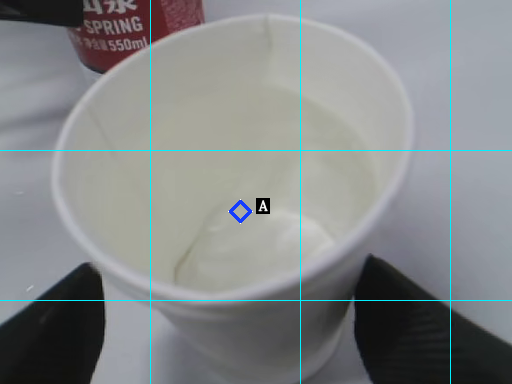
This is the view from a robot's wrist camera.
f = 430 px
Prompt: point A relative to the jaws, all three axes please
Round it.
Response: Right: 1 cm; up: 0 cm; forward: 4 cm.

